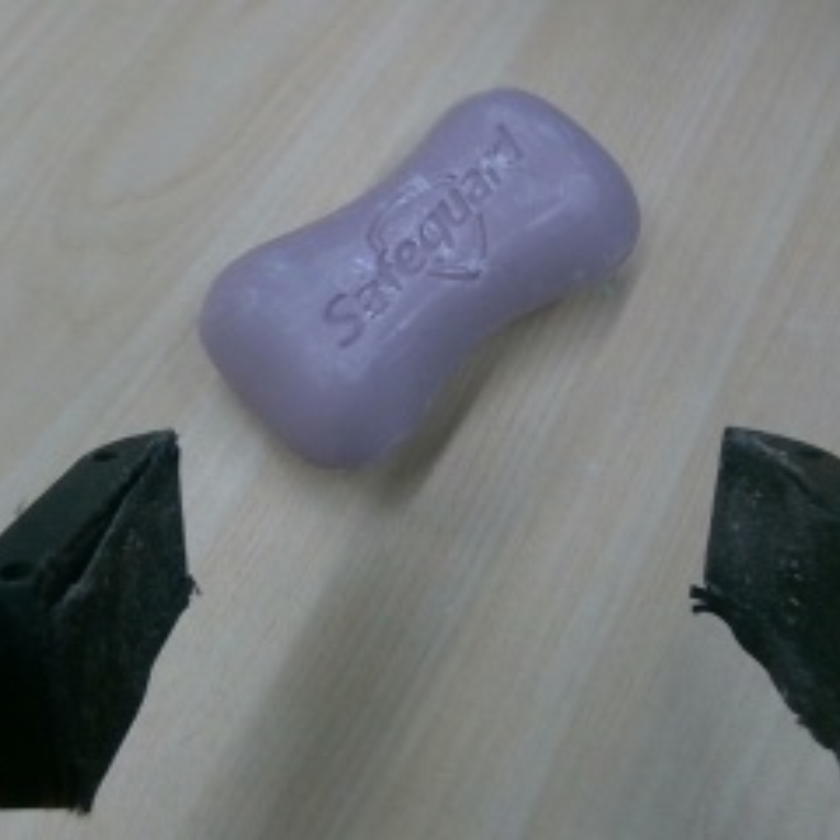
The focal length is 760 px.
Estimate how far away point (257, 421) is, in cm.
16.6
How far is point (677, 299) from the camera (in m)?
0.176
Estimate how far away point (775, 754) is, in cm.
14.4
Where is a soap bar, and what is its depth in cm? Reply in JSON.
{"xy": [348, 313], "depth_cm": 13.8}
